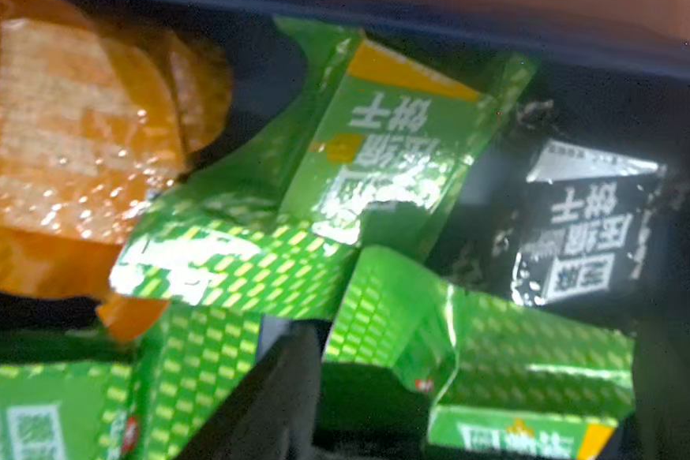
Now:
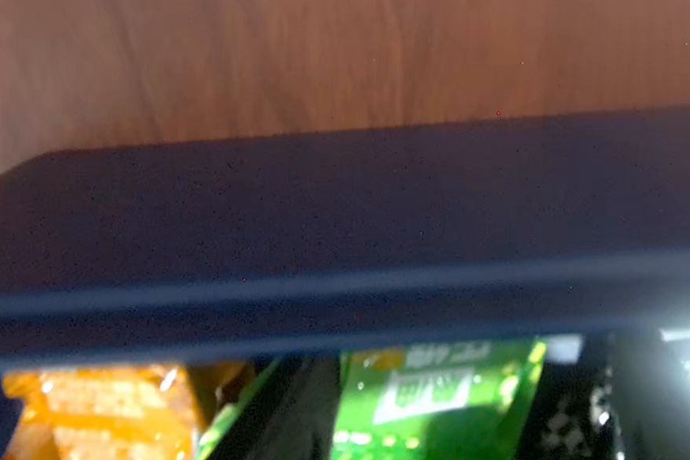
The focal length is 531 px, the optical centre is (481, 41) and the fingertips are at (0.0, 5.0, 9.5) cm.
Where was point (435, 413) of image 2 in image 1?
[370, 208]
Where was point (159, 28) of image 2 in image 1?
out of view
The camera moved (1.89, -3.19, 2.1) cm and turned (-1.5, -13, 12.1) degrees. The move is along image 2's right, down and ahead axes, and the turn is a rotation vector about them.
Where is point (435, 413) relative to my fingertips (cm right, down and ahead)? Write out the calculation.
Same point in image 1: (370, 208)
Lens distortion: small
Corrected for the turn = (370, 208) rotated by (1.5, 13, -12.1) degrees = (527, 197)
Disparity in y = 197 - 413 = -216 px
Pixels from centre = 197 - 41 = 156 px
Depth = (focal length * move down - pixels from centre * move ahead) / disparity = (531 * (-3.19) - 156 * 2.1) / (-216) = (-1693.89 - 327.6) / (-216) = -2021.49 / (-216) = 9.4 cm
Right of the camera ≈ -0.8 cm
Down from the camera ≈ 6.1 cm
Offset = (right, down, depth) - fingertips = (-0.8, 6.1, 9.4) - (0.0, 5.0, 9.5) = (-0.8, 1.1, -0.1) cm
If I closed now, would that point be between the fingertips? yes
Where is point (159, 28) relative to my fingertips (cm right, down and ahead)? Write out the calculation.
Same point in image 1: out of view, so can't triangulate
Depth by eye ≈ 11.0 cm
Right of the camera = (x - centre x) * depth / focal length = (159 - 481) * 11.0 / 531 = -6.7 cm
Down from the camera = (y - centre y) * depth / focal length = (28 - 41) * 11.0 / 531 = -0.3 cm
Offset = (right, down, depth) - fingertips = (-6.7, -0.3, 11.0) - (0.0, 5.0, 9.5) = (-6.7, -5.3, 1.5) cm
If I closed now, would that point be between the fingertips? no
